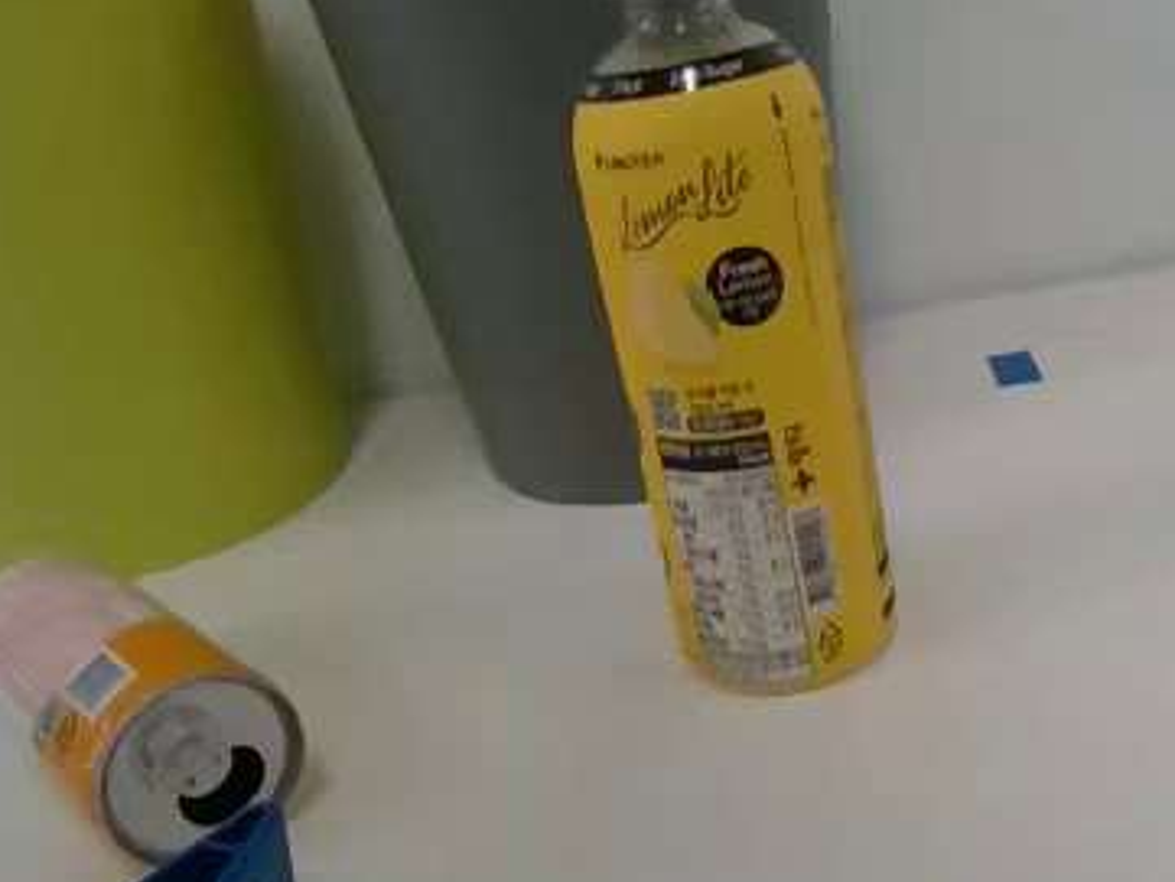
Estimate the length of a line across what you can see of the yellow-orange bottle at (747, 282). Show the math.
Physical size ≈ 6.0 cm
Edge pixels: (606, 308), (843, 265)
Size in pixels = √((843 − 606)² + (308 − 265)²) = 241 px
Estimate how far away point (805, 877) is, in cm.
28.8
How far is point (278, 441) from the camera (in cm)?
52.4
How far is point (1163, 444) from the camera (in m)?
0.458
